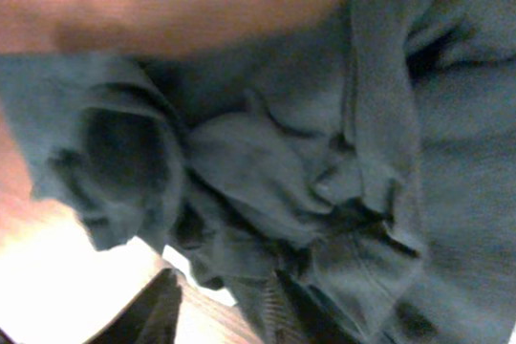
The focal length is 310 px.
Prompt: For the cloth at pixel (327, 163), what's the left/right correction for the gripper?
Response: Right 0.05 m.

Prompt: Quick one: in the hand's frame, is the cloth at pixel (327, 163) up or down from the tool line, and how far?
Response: Up 0.01 m.

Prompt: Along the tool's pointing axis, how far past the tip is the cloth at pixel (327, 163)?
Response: 0.07 m.

